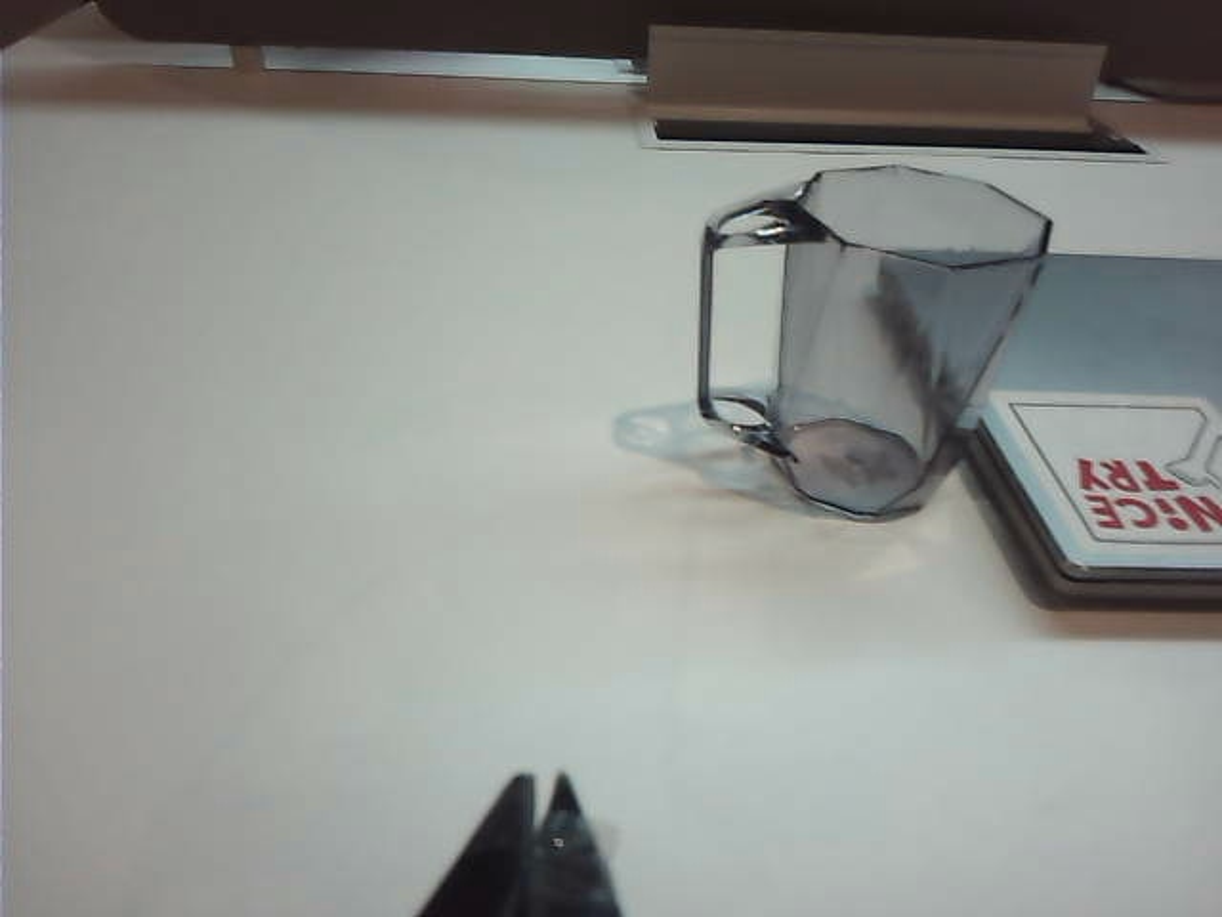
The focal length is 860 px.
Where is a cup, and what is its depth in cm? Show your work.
Position in the image: (879, 342)
Endpoints: (701, 249), (984, 383)
Apparent span = √((984 − 701)² + (383 − 249)²) = 313 px
Real span ≈ 10.0 cm
Depth = focal length × real span ÷ apparent span = 860 × 10.0 ÷ 313 = 27.5 cm
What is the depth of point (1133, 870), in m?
0.215
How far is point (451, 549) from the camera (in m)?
0.291
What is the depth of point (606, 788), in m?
0.226
